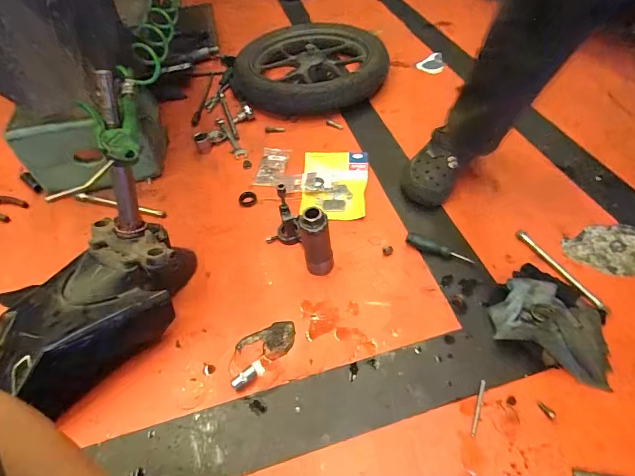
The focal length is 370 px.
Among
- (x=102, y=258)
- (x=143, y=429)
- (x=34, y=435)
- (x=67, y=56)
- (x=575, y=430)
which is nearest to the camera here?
(x=34, y=435)

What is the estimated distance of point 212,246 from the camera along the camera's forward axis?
31.57 inches

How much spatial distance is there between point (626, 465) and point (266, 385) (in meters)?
0.510

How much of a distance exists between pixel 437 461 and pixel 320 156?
673 millimetres

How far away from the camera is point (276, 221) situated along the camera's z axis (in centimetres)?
82.1

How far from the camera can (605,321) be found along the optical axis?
602mm

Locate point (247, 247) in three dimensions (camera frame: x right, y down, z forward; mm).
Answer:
(-148, 18, 792)

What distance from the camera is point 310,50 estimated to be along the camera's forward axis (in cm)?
120.3

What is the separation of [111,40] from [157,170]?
0.318 m

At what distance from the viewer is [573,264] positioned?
0.686 meters

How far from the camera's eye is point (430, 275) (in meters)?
0.688

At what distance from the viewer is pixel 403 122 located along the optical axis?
1.079 meters

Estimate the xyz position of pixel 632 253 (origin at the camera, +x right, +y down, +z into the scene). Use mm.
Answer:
(620, 30, 693)

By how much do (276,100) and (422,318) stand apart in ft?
2.922

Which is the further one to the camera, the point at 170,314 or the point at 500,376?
the point at 170,314

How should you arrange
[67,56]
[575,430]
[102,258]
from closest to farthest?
[575,430]
[102,258]
[67,56]

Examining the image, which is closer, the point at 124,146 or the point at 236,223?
the point at 124,146

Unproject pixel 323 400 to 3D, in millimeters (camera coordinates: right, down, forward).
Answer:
(10, 250, 576)

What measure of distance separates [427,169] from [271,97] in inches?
24.75

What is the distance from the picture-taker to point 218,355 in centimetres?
64.3

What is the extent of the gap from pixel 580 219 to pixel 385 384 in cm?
57.8

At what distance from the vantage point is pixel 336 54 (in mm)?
1228

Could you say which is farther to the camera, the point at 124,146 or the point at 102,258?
the point at 102,258
